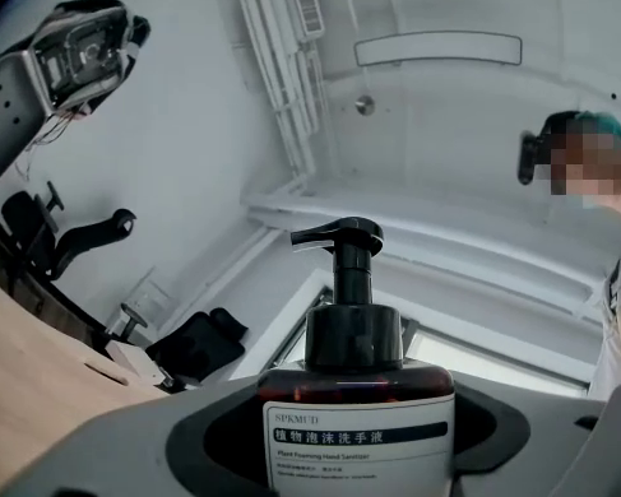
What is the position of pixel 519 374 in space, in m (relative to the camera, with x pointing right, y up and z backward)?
(1.498, -0.885, -0.707)

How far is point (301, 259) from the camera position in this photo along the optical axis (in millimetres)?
1949

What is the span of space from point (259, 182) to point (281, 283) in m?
1.353

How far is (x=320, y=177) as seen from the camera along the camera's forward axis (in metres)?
2.877

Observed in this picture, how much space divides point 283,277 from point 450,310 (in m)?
1.446

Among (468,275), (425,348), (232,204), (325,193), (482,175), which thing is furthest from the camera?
(325,193)

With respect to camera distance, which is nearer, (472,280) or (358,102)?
(472,280)

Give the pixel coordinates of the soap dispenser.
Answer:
(362, 422)

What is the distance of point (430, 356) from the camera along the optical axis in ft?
3.768

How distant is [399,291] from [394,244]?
36.7cm

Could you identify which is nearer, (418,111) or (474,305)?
(474,305)

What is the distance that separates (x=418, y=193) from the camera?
202.9 cm

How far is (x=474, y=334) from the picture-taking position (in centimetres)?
94.4

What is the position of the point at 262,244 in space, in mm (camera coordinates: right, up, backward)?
(-505, 51, -2052)

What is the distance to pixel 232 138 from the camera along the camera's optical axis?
2.041 meters

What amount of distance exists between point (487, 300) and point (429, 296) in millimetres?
433

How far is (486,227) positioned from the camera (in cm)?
133.6

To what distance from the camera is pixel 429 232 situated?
3.368ft
